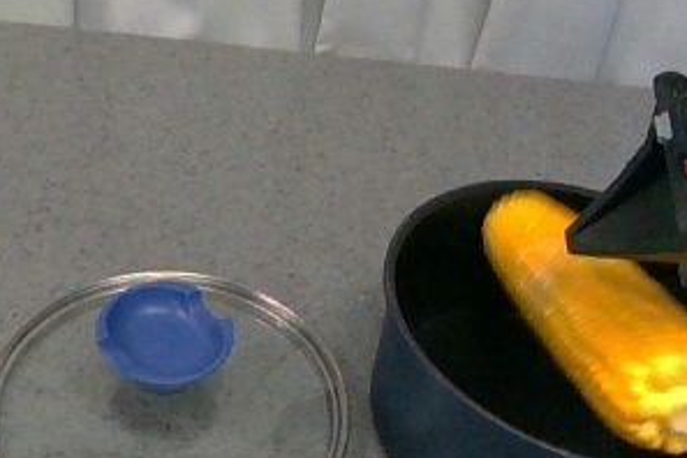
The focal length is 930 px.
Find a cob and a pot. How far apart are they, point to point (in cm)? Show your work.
Cob: pixel (625, 341), depth ≈ 33.3 cm
Pot: pixel (486, 429), depth ≈ 33.2 cm
Difference across the image ≈ 6.0 cm
Depth difference = 33.3 − 33.2 = 0.1 cm
Total distance = √(difference across the image² + depth difference²) = √(6.0² + 0.1²) = 6.0 cm
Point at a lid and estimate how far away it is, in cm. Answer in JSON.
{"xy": [167, 412], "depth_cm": 42.5}
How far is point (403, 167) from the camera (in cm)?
61.2
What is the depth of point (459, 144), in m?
0.641
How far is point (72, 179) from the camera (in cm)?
57.7
